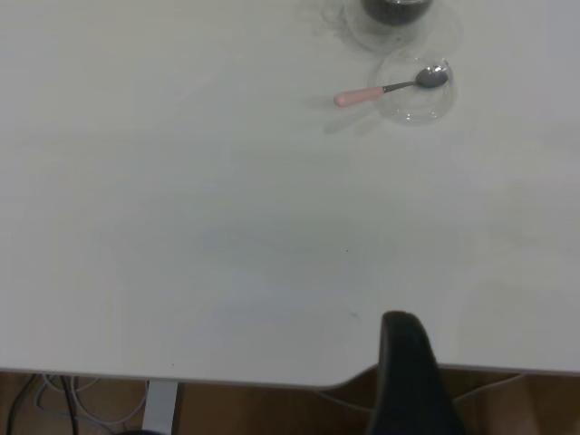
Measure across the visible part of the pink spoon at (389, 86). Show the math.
Physical size ≈ 12.1 cm
Edges: (335, 98), (446, 74)
Size in pixels = √((446 − 335)² + (98 − 74)²) = 114 px
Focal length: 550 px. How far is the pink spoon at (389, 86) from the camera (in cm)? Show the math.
Depth = focal length × physical size ÷ size in pixels = 550 × 12.1 ÷ 114 = 58.4 cm
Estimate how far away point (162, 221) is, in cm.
49.6
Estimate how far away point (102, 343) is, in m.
0.45
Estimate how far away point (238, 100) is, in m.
0.55
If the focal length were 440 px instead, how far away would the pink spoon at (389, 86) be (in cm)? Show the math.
Depth = focal length × physical size ÷ size in pixels = 440 × 12.1 ÷ 114 = 46.7 cm
